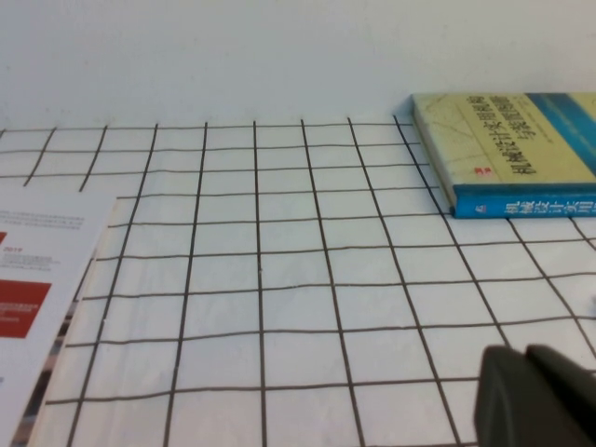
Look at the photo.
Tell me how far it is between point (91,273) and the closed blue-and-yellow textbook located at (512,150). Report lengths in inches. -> Somewhere around 13.8in.
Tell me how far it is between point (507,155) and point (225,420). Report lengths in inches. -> Somewhere around 12.7in.
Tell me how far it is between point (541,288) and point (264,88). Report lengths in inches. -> Somewhere around 12.6in.
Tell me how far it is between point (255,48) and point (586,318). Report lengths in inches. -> Somewhere around 14.2in.
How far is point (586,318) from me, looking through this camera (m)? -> Its depth is about 0.360m.
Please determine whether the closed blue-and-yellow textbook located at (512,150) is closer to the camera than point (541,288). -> nope
